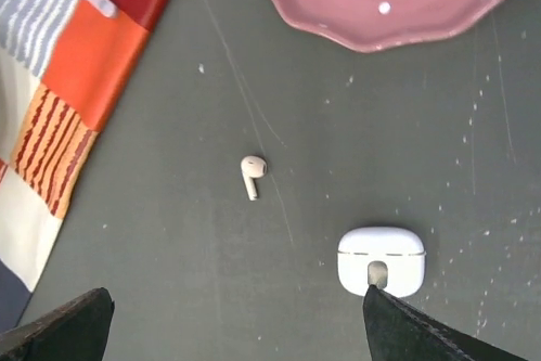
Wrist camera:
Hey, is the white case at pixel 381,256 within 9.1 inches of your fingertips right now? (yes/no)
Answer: yes
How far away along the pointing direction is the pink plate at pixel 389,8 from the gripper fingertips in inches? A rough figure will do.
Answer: 8 inches
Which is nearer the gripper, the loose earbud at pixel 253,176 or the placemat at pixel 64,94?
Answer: the loose earbud
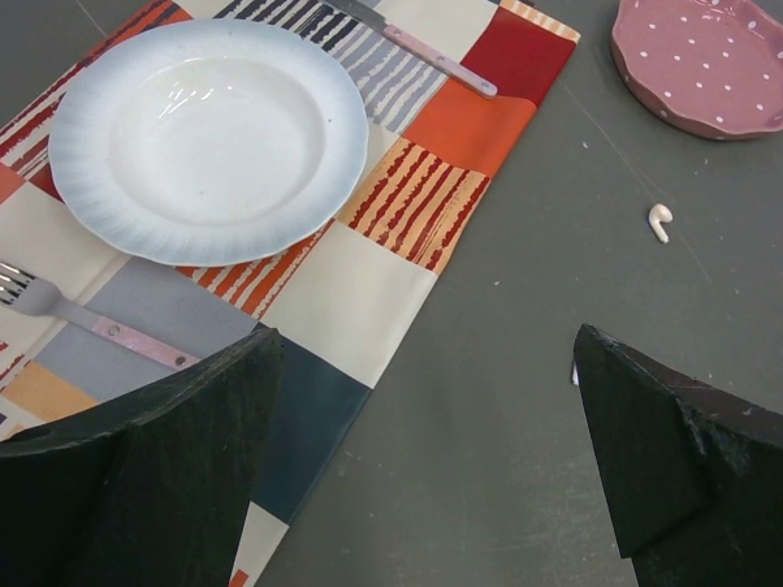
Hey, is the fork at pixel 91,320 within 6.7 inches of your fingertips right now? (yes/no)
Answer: no
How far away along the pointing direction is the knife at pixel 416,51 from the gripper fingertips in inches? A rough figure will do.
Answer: 14 inches
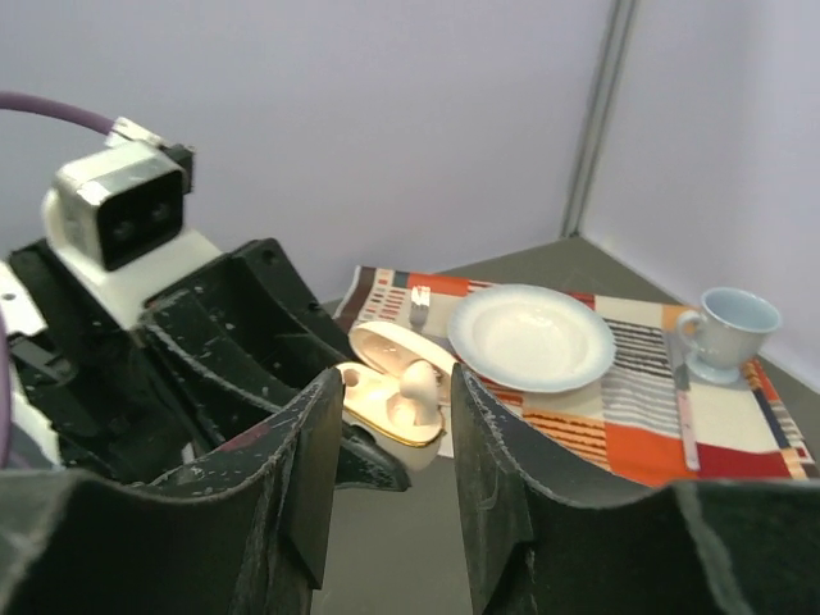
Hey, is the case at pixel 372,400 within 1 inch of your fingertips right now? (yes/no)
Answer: no
